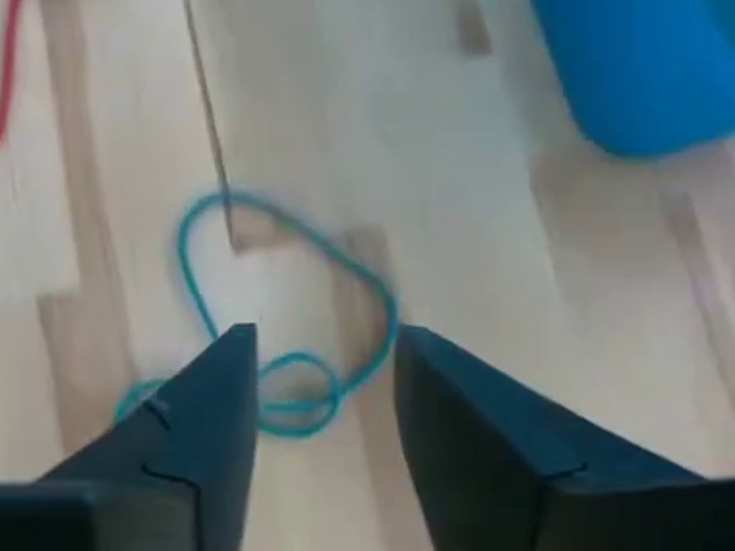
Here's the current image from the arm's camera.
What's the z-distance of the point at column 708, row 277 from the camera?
0.191 m
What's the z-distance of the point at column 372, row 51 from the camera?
0.188 m
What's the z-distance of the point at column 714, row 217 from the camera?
0.193 m
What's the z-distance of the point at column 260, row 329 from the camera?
0.174 m
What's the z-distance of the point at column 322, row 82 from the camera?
0.185 m
